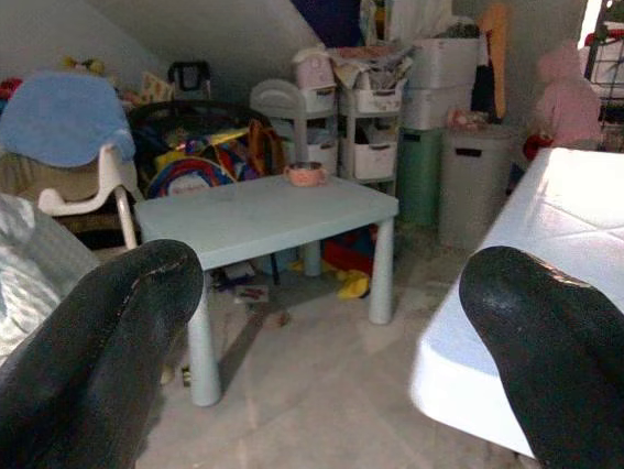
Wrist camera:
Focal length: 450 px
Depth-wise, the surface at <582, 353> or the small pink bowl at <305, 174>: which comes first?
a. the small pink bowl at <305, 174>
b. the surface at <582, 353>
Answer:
b
